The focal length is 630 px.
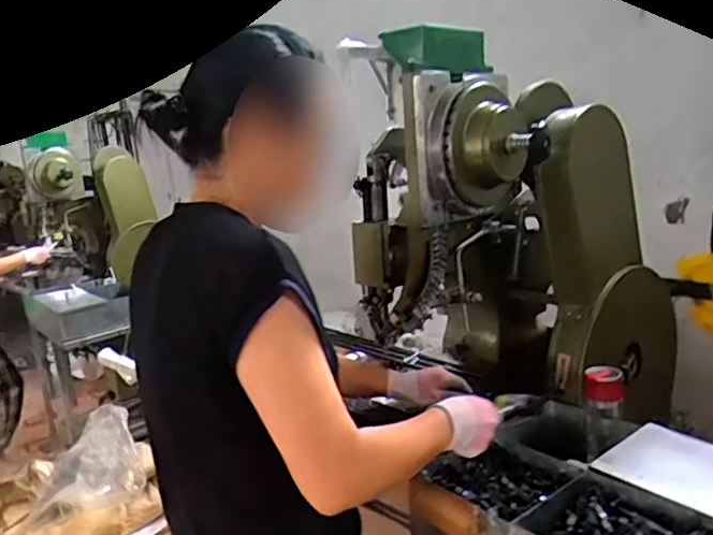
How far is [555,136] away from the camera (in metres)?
1.197

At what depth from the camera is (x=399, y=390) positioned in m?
1.124

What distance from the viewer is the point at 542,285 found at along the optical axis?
1316mm

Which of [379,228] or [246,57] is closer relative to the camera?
[246,57]

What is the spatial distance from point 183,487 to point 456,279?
0.637 meters

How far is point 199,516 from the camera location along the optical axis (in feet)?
2.564

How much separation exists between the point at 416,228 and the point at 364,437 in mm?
449

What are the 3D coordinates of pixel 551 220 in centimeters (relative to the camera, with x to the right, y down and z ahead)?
(37.2, -8.9, 120.7)

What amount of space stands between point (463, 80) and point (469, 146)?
11.6 cm

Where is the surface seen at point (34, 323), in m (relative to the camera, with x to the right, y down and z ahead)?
(-1.337, 0.234, 2.604)

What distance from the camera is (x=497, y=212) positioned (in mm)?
1217

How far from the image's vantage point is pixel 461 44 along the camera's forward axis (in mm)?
1028

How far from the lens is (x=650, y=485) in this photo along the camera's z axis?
3.085 ft

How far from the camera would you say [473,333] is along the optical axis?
1.365 meters

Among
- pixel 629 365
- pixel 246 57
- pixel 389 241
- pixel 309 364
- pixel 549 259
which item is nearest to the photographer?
pixel 309 364

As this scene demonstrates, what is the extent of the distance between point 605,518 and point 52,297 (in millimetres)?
2266

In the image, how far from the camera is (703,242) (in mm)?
2116

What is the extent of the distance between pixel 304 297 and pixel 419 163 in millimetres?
412

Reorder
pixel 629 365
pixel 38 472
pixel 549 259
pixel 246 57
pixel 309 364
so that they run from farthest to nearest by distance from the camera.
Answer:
pixel 38 472 → pixel 629 365 → pixel 549 259 → pixel 246 57 → pixel 309 364

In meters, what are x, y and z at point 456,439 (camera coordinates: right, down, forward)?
(0.134, 0.230, 0.841)

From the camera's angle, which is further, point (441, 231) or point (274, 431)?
point (441, 231)

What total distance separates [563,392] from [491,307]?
0.774 ft
